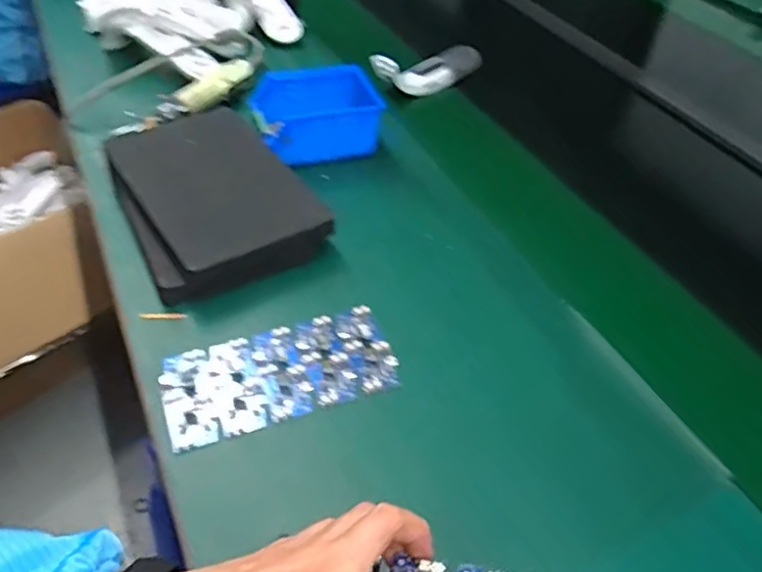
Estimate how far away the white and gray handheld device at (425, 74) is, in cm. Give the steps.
Edge pixels: (374, 73), (482, 61)
Actual size ≈ 15.9 cm
Size in pixels = √((482 - 374)² + (73 - 61)²) = 109 px
Focal length ≈ 620 px
Depth = focal length × actual size / size in pixels = 620 × 15.9 / 109 = 90.4 cm
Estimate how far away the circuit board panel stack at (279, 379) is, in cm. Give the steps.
Edge pixels: (162, 408), (388, 343)
Actual size ≈ 19.9 cm
Size in pixels = √((388 - 162)² + (408 - 343)²) = 235 px
Depth = focal length × actual size / size in pixels = 620 × 19.9 / 235 = 52.5 cm
